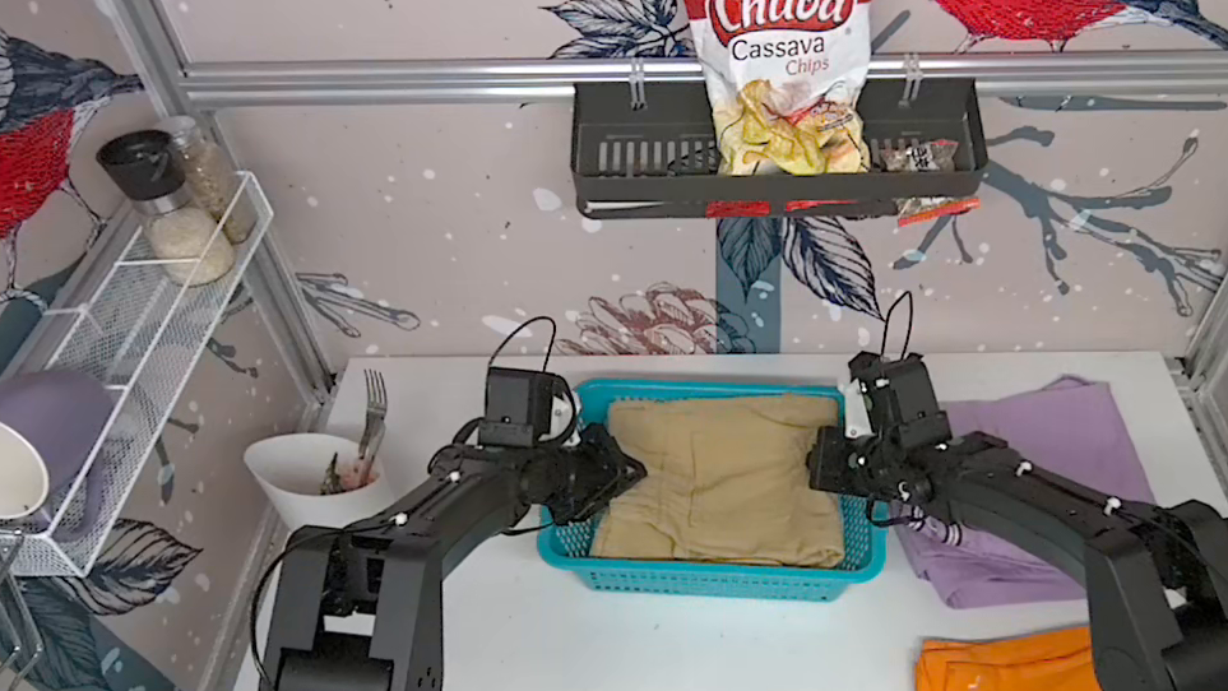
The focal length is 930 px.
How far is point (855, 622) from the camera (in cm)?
99.8
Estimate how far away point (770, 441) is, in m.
1.037
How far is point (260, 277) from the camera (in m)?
1.125
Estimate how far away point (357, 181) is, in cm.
107.7
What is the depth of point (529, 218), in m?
1.113
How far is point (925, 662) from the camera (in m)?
0.928
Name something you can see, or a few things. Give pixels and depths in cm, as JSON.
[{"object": "red Chuba chips bag", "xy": [789, 78], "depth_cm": 85.4}, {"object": "black lid jar", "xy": [152, 181], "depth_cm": 79.5}, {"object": "lilac white cup", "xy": [9, 454], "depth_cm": 61.9}]
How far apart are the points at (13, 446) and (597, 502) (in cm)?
47.5
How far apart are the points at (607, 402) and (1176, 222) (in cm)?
72.6
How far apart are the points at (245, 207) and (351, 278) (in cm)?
27.6
